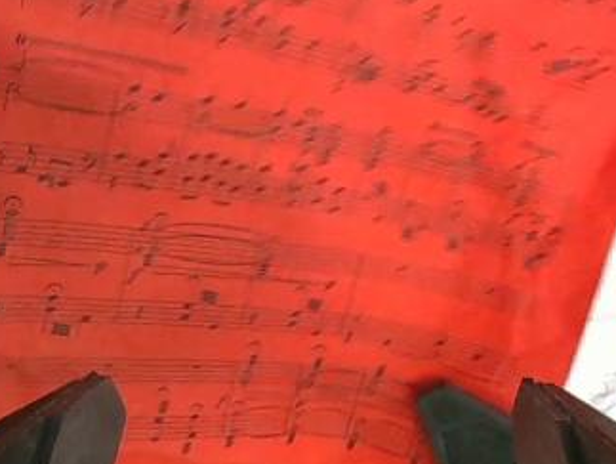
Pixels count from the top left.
The range from the camera to pixel <61, 434> is 120 millimeters.
The camera sees pixel <454, 52> at a depth of 210 millimeters.
The distance between the lens and pixel <69, 300> is 188 millimeters.
Measured from the camera, pixel <224, 298> is 209 millimeters away.
By my estimate, pixel <103, 10> is 166 millimeters from the camera.
The depth at pixel <309, 401> is 234 millimeters.
Pixel <578, 188> lies at roughly 223 millimeters from the camera.
